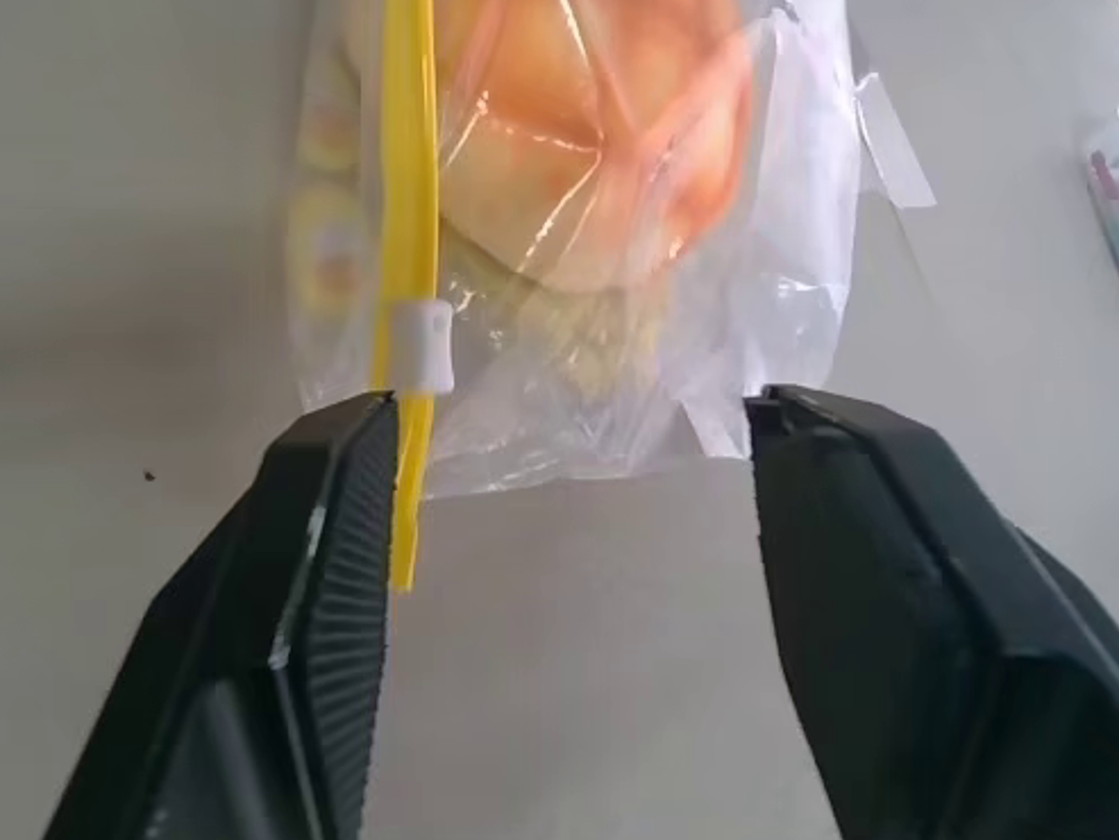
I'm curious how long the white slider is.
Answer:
About 11 millimetres
